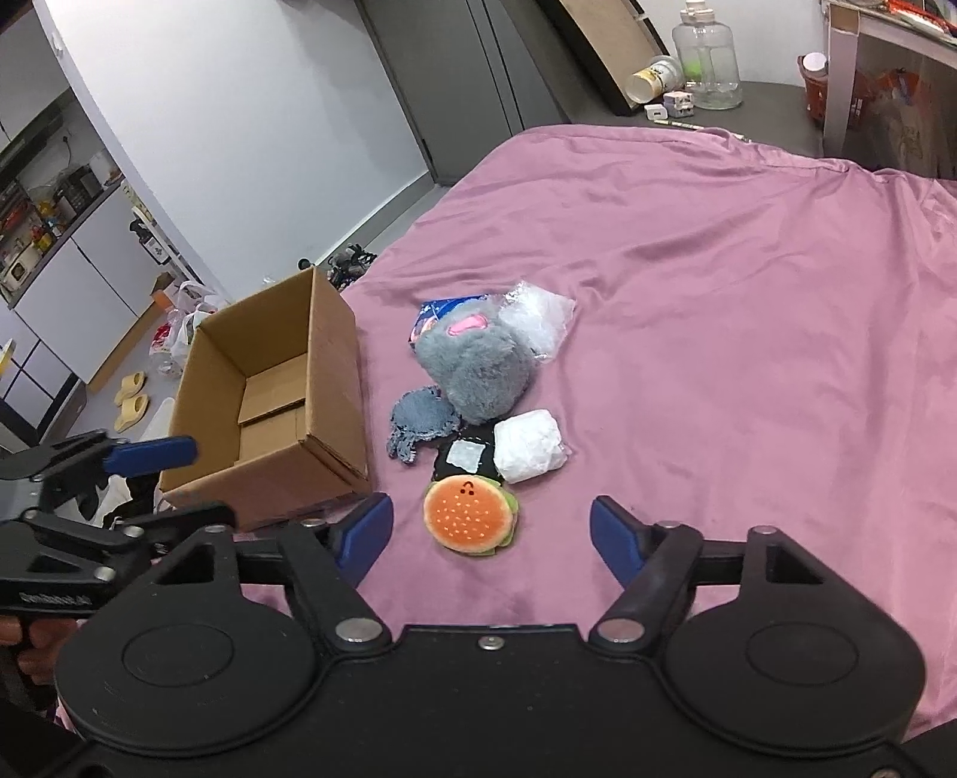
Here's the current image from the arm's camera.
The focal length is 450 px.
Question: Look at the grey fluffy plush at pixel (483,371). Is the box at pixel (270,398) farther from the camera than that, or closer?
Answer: farther

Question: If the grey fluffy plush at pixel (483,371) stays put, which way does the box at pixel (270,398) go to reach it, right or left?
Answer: right

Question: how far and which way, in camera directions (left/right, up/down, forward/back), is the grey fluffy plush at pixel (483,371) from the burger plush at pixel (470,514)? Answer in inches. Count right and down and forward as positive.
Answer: 0.3, -3.5, 0.9

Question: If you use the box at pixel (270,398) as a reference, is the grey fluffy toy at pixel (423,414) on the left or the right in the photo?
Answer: right

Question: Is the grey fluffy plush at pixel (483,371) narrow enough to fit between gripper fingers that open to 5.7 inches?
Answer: yes

